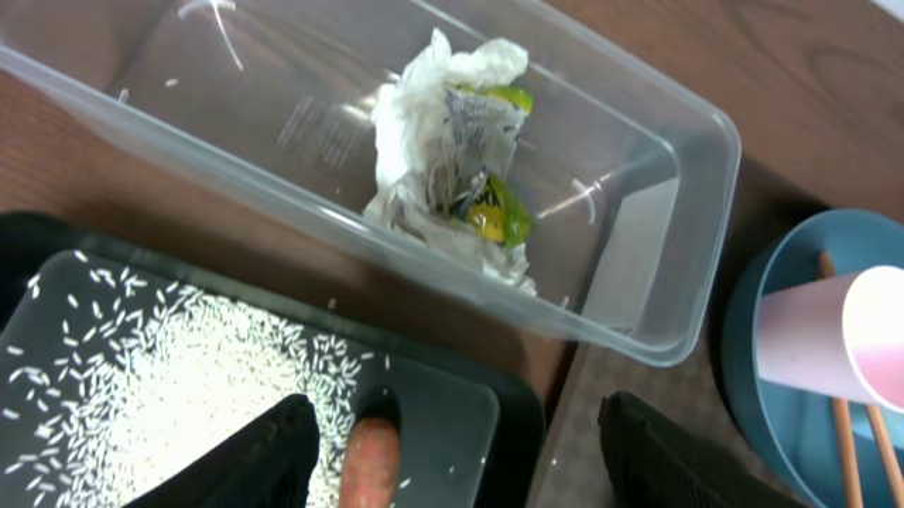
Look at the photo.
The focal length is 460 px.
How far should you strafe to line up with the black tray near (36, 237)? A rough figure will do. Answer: 0.19 meters left
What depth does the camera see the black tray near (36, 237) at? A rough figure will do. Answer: 0.21 meters
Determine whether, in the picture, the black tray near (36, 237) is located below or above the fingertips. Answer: above
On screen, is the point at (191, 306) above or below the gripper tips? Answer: above
